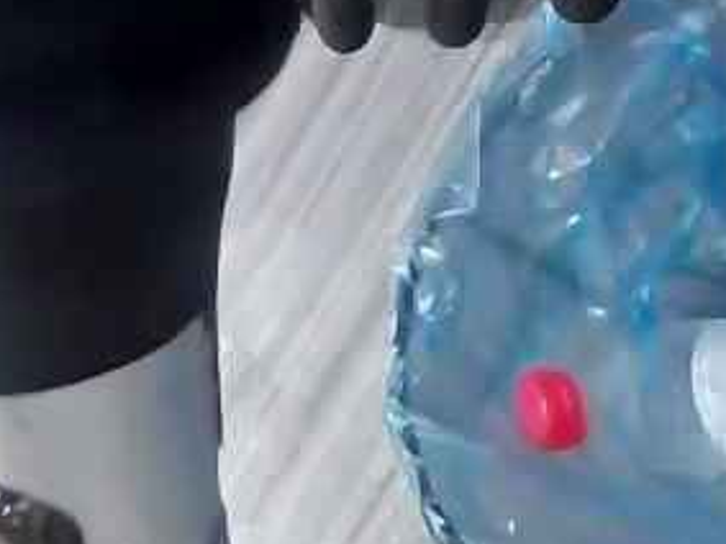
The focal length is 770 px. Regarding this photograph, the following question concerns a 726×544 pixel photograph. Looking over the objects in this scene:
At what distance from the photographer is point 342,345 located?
2.424 feet

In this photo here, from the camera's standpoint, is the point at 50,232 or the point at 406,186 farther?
the point at 406,186

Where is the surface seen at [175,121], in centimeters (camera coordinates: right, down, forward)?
(-1.3, -1.0, 5.2)

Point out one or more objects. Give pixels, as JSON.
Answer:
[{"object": "red cap", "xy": [550, 409]}]

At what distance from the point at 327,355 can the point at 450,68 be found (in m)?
0.315

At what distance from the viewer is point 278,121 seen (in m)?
1.039

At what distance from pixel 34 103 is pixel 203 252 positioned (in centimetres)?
2.1

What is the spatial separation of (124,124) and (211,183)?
1.1cm

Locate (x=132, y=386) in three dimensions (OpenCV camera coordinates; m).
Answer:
(-0.018, 0.009, 0.062)

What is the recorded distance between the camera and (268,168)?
3.302 ft

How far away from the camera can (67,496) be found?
68 mm

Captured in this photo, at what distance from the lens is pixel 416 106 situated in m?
0.800

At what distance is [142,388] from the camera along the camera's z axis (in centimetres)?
6.3

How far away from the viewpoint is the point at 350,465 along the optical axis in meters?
0.668

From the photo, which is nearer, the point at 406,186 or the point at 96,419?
the point at 96,419

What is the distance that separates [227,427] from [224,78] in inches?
31.72

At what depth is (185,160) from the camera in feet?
0.181
